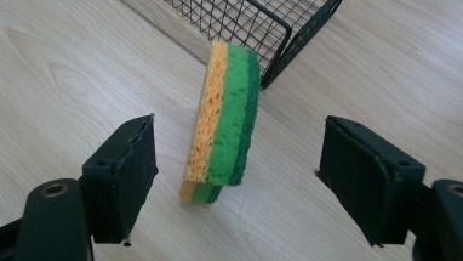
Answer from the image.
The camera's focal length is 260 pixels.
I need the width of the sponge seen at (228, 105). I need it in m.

0.026 metres

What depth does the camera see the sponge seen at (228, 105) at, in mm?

121 millimetres

